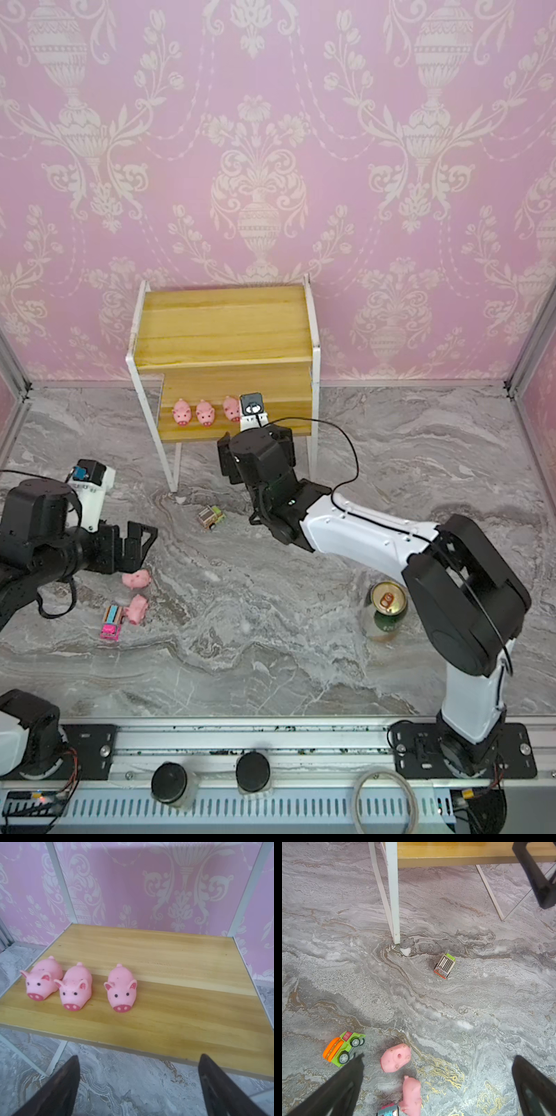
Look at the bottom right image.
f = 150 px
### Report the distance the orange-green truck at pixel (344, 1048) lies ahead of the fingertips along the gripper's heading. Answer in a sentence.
Projected onto the approach axis, the distance from the fingertips to the orange-green truck at pixel (344, 1048) comes to 89 mm.

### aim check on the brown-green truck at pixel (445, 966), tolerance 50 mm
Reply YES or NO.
YES

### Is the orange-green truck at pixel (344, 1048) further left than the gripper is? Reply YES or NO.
YES

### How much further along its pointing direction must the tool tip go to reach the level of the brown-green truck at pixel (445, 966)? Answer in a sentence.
The gripper's remaining advance to be level with the brown-green truck at pixel (445, 966) is 198 mm.

